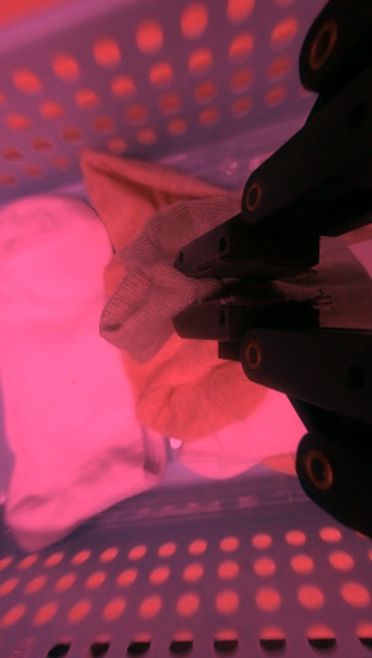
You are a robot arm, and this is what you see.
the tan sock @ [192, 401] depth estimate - 16 cm
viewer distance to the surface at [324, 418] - 6 cm
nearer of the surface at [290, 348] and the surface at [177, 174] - the surface at [290, 348]
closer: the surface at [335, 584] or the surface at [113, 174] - the surface at [335, 584]
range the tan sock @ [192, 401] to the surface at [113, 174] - 11 cm
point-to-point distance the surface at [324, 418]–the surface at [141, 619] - 12 cm
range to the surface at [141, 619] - 12 cm
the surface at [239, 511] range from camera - 17 cm
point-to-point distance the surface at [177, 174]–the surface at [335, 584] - 18 cm
